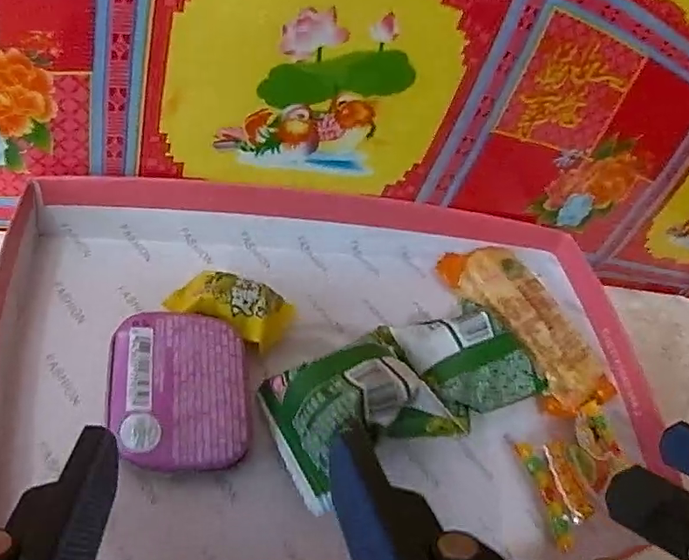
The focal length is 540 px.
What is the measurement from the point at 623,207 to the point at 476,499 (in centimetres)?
19.5

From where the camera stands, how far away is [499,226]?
274mm

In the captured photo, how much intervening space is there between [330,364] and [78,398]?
88 mm

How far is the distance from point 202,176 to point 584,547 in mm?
232

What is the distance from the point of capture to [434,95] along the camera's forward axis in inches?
8.17

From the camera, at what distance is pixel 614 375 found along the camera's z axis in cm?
25.3

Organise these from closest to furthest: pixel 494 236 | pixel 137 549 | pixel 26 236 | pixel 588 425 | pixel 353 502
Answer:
pixel 353 502
pixel 137 549
pixel 26 236
pixel 588 425
pixel 494 236

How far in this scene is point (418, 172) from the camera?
0.787ft

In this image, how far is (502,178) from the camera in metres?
0.252

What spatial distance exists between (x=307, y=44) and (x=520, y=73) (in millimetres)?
92

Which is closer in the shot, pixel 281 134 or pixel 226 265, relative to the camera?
pixel 281 134

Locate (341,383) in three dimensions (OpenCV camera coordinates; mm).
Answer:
(-1, 33, 168)

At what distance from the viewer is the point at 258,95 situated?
0.191 m

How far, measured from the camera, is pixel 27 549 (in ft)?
0.211

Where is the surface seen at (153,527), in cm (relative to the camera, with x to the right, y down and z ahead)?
(-5.8, 8.0, 15.0)

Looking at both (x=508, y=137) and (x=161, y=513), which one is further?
(x=508, y=137)

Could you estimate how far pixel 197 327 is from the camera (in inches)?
7.20

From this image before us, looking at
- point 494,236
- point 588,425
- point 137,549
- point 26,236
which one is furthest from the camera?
point 494,236

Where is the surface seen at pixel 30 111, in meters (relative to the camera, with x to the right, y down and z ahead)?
(-0.112, -0.065, 0.165)

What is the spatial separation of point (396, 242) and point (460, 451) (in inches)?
4.12

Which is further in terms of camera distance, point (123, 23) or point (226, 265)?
point (226, 265)

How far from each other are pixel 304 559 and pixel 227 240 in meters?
0.139

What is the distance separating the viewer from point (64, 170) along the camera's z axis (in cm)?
19.2
